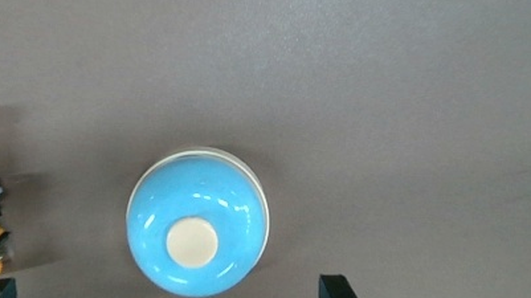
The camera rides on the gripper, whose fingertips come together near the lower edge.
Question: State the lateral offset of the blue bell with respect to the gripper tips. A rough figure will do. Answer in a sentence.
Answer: Measured sideways from the fingers, the position of the blue bell is 0.01 m right.

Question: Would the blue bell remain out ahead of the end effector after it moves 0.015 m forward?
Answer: yep

